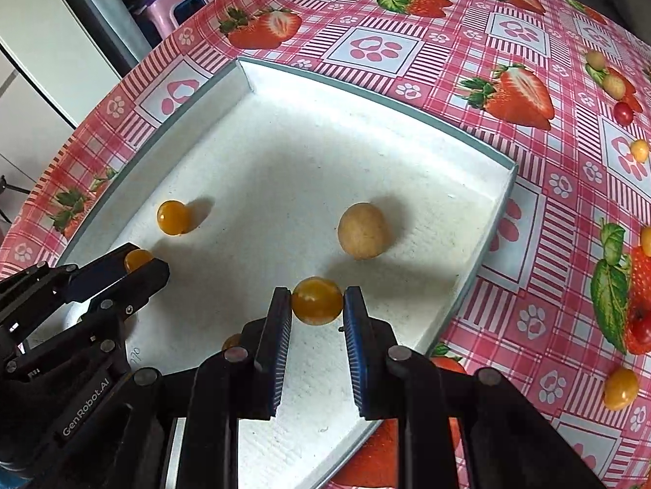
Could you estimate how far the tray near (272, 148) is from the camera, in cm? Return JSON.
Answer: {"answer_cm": 19.6}
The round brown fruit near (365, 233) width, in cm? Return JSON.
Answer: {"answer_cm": 2.4}
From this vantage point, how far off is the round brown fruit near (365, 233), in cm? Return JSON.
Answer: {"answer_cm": 13.5}
